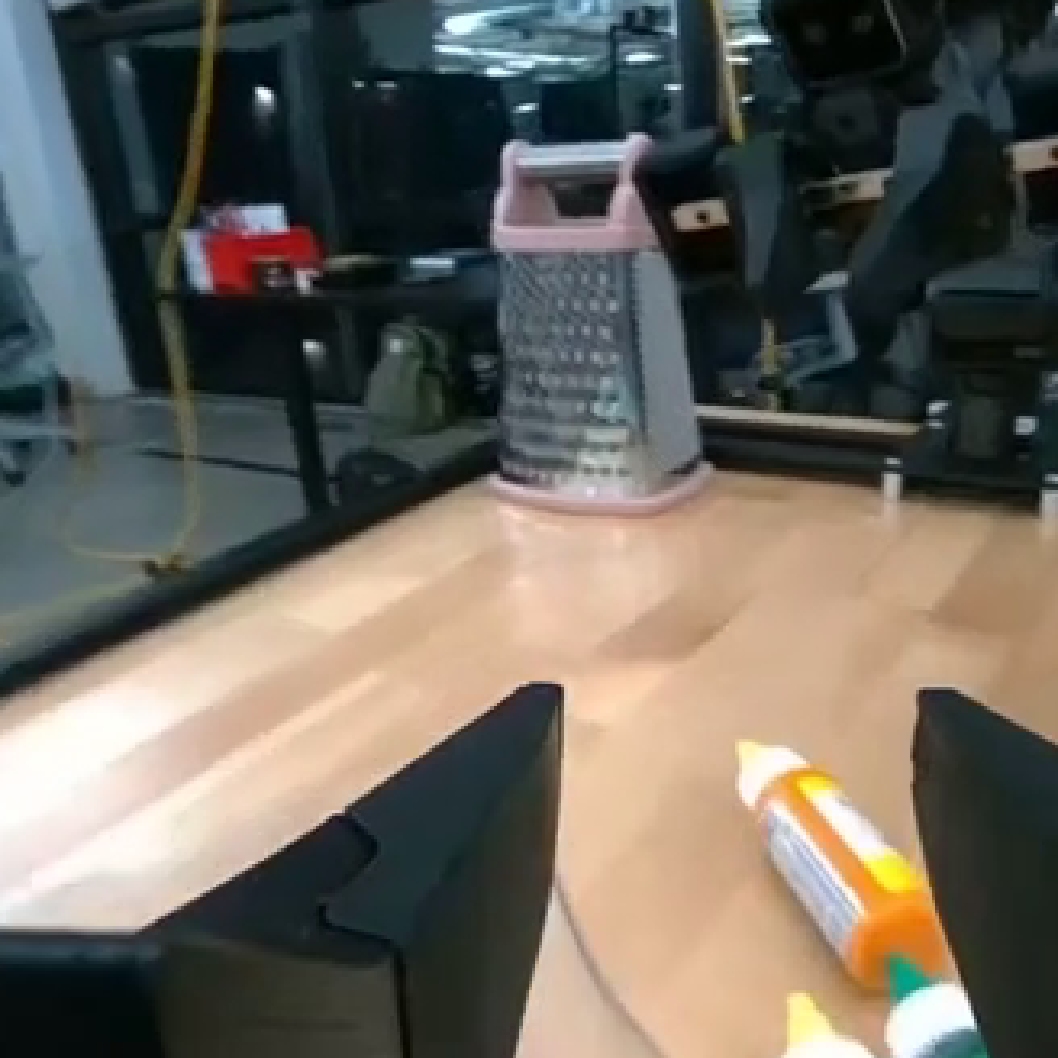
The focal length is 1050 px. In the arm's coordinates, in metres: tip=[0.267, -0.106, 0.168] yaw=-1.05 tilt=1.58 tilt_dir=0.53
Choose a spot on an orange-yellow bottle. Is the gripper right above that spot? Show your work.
Orange-yellow bottle: pixel (859, 888)
Going straight down, the gripper lands: below the image
Gap right in the image: about 0.054 m
Gap up in the image: about 0.161 m
Image right, in the arm's axes = (cos(yaw), sin(yaw)) = (cos(-1.05), sin(-1.05)) = (0.498, -0.867)
Image up, in the arm's axes = (-sin(yaw), cos(yaw)) = (0.867, 0.498)
Move = gap right * image right + gap up * image up = 0.054 * (0.498, -0.867) + 0.161 * (0.867, 0.498) = (0.166, 0.033) m
New position = tip + move = (0.267, -0.106) + (0.166, 0.033) = (0.433, -0.073) m
Length of the move = sqrt(0.166^2 + 0.033^2) = 0.169 m
Lined up (within 0.02 m)? 0.169 >= 0.02, so no
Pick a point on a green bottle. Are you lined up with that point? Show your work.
Green bottle: pixel (930, 1027)
Going straight down, the gripper lands: below the image
Gap right in the image: about 0.063 m
Gap up in the image: about 0.110 m
Image right, in the arm's axes = (cos(yaw), sin(yaw)) = (cos(-1.05), sin(-1.05)) = (0.498, -0.867)
Image up, in the arm's axes = (-sin(yaw), cos(yaw)) = (0.867, 0.498)
Move = gap right * image right + gap up * image up = 0.063 * (0.498, -0.867) + 0.110 * (0.867, 0.498) = (0.127, 0.000) m
New position = tip + move = (0.267, -0.106) + (0.127, 0.000) = (0.394, -0.106) m
Length of the move = sqrt(0.127^2 + 0.000^2) = 0.127 m
Lined up (within 0.02 m)? 0.127 >= 0.02, so no
